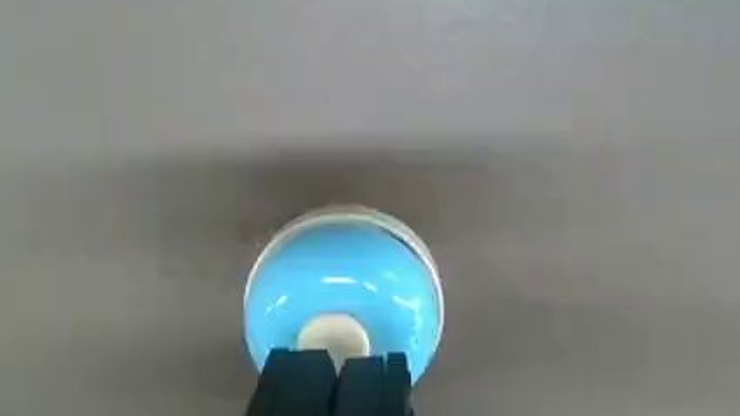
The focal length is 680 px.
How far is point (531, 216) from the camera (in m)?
0.22
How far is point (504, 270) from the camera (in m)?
0.22
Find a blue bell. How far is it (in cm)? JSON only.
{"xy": [342, 291], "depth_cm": 18.9}
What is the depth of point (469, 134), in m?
0.21
